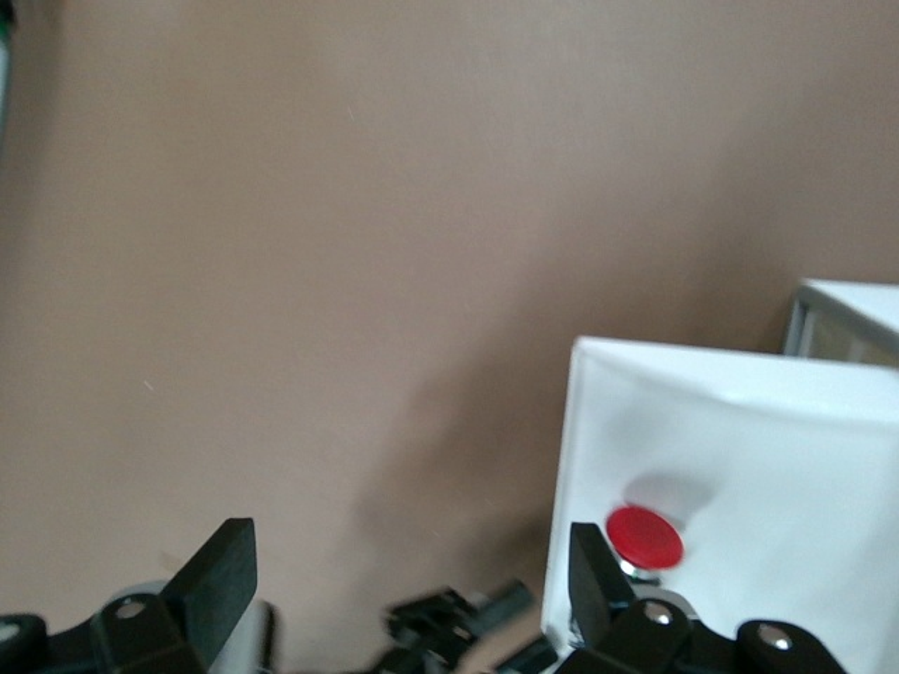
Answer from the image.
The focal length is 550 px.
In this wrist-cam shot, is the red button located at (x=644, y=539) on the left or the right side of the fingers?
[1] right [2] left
1
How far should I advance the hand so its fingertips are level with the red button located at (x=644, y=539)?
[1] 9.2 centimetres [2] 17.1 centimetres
1
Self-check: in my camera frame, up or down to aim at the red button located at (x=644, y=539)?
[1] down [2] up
1
